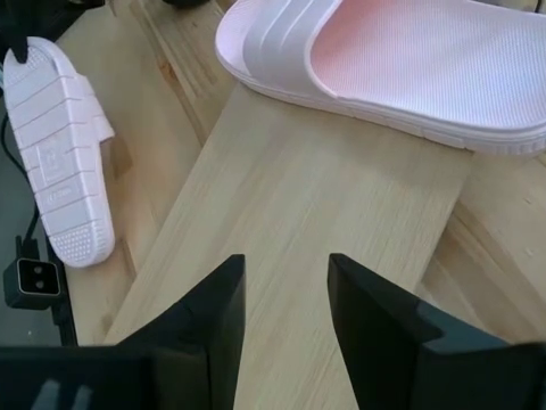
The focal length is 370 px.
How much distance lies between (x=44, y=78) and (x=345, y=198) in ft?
1.048

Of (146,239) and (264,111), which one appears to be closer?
(264,111)

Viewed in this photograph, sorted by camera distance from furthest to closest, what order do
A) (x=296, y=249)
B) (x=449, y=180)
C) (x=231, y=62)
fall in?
(x=231, y=62)
(x=296, y=249)
(x=449, y=180)

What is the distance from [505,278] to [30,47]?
1.474 feet

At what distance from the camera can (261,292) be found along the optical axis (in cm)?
25.4

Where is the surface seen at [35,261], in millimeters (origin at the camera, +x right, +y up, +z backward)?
(-263, -63, -395)

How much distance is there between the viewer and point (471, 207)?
25.7cm

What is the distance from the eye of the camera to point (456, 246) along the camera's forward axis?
0.830 feet

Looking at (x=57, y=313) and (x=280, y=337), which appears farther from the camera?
(x=57, y=313)

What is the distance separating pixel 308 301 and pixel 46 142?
318 millimetres

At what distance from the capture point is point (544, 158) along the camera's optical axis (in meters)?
0.248

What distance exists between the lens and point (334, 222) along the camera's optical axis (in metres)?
0.247

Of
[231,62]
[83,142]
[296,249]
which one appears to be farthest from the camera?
[83,142]

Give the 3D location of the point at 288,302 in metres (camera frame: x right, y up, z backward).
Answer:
(0.010, -0.064, -0.243)

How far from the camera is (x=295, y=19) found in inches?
9.20

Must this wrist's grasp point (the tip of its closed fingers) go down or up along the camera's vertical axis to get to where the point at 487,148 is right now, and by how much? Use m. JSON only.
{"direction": "up", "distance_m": 0.049}

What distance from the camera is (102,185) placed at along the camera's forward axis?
0.373 metres

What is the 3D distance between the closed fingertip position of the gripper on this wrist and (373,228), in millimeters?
138

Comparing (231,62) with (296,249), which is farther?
(231,62)

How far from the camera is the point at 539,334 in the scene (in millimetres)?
220

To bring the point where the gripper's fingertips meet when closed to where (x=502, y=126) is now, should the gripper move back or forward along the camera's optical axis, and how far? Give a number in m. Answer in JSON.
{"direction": "forward", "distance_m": 0.082}

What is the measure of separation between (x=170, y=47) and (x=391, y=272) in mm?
399

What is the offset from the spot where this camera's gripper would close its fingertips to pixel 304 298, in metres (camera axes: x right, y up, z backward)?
(0.015, -0.042, -0.130)

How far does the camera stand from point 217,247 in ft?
0.920

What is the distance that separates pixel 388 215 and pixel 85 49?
55.1 cm

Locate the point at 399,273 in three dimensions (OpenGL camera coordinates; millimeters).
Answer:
(74, -40, -220)

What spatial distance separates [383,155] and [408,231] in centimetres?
5.4
